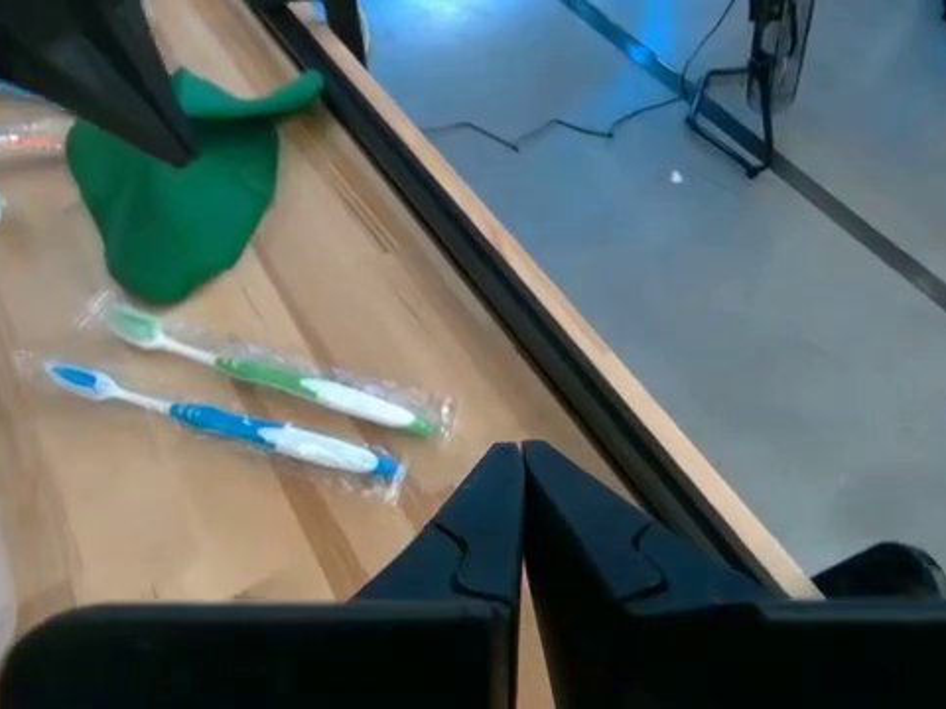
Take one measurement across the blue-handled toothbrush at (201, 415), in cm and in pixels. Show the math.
Physical span ≈ 18.9 cm
Endpoints: (46, 371), (400, 473)
Apparent span = √((400 − 46)² + (473 − 371)²) = 368 px
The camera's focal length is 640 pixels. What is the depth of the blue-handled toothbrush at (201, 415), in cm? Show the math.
Depth = focal length × physical span / apparent span = 640 × 18.9 / 368 = 32.9 cm
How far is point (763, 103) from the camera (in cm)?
154.9
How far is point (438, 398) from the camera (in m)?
0.330
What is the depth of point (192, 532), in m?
0.289
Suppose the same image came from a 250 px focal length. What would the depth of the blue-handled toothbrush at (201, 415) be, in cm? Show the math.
Depth = focal length × physical span / apparent span = 250 × 18.9 / 368 = 12.8 cm
